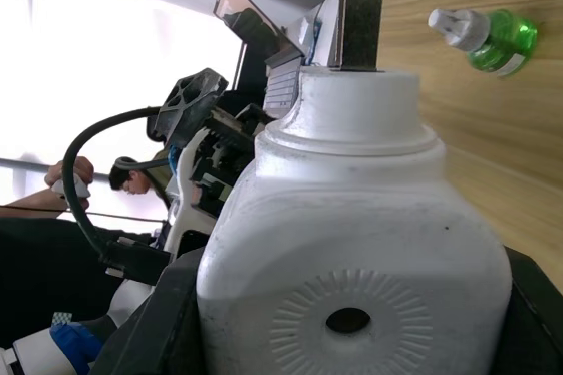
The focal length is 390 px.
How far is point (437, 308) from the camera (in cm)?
6.7
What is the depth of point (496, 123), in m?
0.310
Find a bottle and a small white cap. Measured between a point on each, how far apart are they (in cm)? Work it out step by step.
Bottle: at (497, 39), depth ~ 28.5 cm
Small white cap: at (466, 26), depth ~ 27.9 cm
Gap in the image plane ~ 2.6 cm
Depth gap = 28.5 - 27.9 = 0.6 cm
Total distance = sqrt(gap in the image plane**2 + depth gap**2) = sqrt(2.6**2 + 0.6**2) = 2.7 cm
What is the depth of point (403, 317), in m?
0.069
